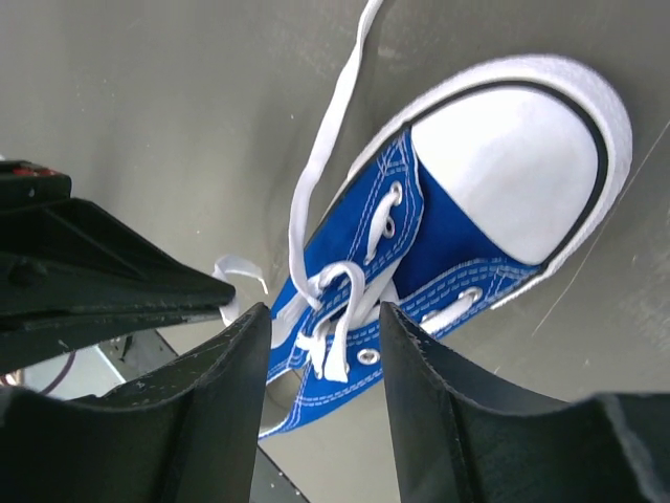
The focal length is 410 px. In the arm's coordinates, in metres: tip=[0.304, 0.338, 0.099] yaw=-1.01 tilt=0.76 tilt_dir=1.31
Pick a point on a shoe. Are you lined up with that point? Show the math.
Shoe: at (464, 204)
Spot straight below the gripper: (367, 280)
Error right in the image ≈ 0.036 m
Error up in the image ≈ 0.036 m
Image right, in the arm's axes = (cos(yaw), sin(yaw)) = (cos(-1.01), sin(-1.01)) = (0.532, -0.847)
Image up, in the arm's axes = (-sin(yaw), cos(yaw)) = (0.847, 0.532)
Move = error right × image right + error up × image up = 0.036 × (0.532, -0.847) + 0.036 × (0.847, 0.532) = (0.050, -0.011) m
Target = tip + move = (0.304, 0.338) + (0.050, -0.011) = (0.354, 0.327) m
Distance to move = √(0.050² + (-0.011)²) = 0.051 m
Lined up (within 0.02 m)? 0.051 ≥ 0.02, so no
